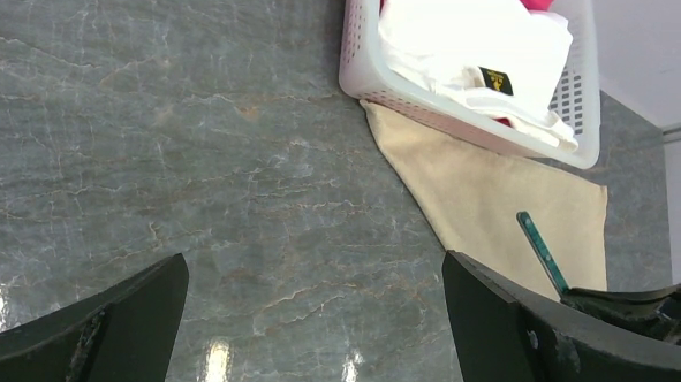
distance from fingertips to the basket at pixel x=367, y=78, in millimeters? about 290 millimeters
